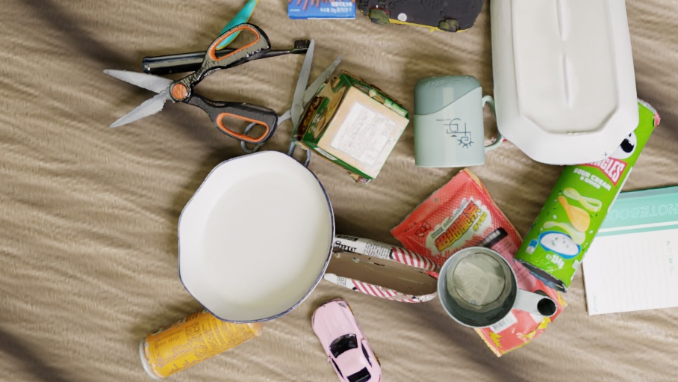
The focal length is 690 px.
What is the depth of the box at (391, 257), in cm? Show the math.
Edges: (334, 251), (435, 277)
Physical size across the view ~ 12.5 cm
Size in the image = sqrt((435 - 334)**2 + (277 - 251)**2) = 104 px
Distance = focal length * physical size / size in the image = 690 * 12.5 / 104 = 82.9 cm
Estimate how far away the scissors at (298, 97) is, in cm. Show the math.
Edges: (314, 40), (242, 148)
Physical size across the view ~ 16.4 cm
Size in the image = sqrt((314 - 242)**2 + (148 - 40)**2) = 130 px
Distance = focal length * physical size / size in the image = 690 * 16.4 / 130 = 87.0 cm
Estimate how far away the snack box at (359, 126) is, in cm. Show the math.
Edges: (312, 96), (392, 150)
Physical size across the view ~ 11.4 cm
Size in the image = sqrt((392 - 312)**2 + (150 - 96)**2) = 97 px
Distance = focal length * physical size / size in the image = 690 * 11.4 / 97 = 81.1 cm
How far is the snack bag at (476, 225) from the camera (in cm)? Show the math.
Edges: (426, 198), (542, 333)
Physical size across the view ~ 21.8 cm
Size in the image = sqrt((542 - 426)**2 + (333 - 198)**2) = 178 px
Distance = focal length * physical size / size in the image = 690 * 21.8 / 178 = 84.5 cm
